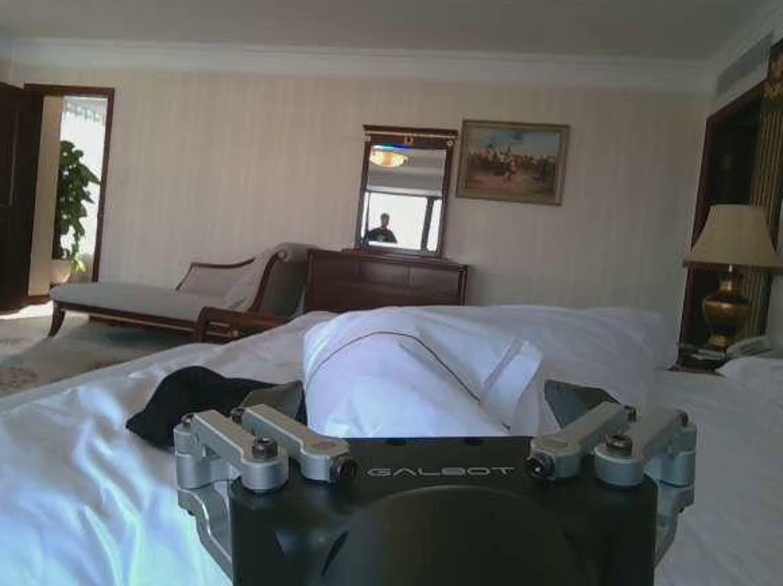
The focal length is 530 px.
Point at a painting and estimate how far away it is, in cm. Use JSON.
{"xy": [511, 162], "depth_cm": 400.0}
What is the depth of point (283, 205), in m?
4.346
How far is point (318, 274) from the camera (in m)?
3.810
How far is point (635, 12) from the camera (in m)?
3.152
